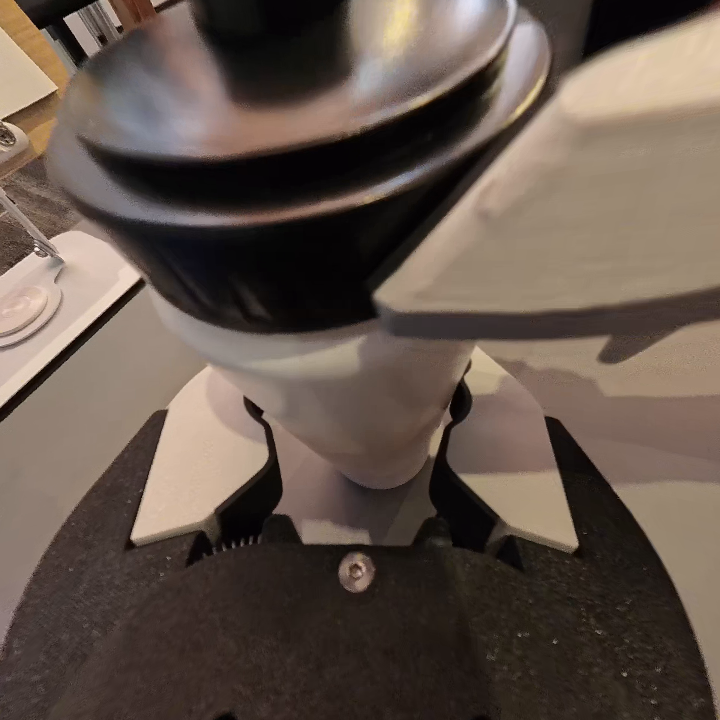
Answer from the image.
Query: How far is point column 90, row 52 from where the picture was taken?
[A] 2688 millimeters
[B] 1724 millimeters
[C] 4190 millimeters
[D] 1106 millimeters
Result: A
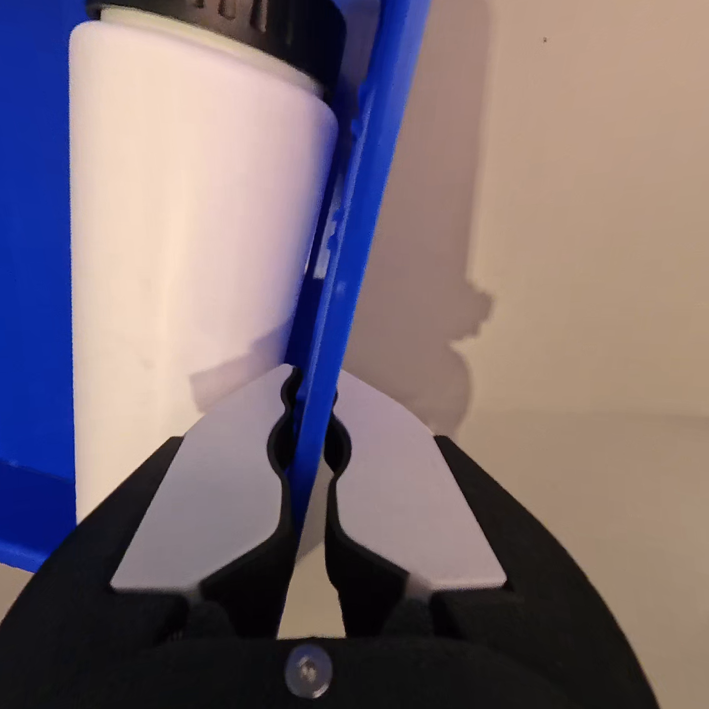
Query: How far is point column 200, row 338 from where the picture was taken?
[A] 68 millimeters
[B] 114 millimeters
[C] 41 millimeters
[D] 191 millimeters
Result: B
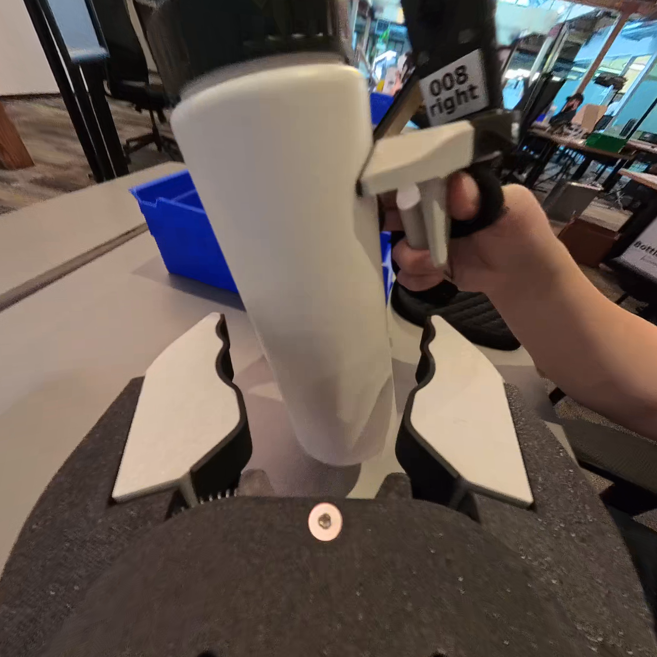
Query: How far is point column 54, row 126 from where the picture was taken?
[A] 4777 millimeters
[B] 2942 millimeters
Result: B
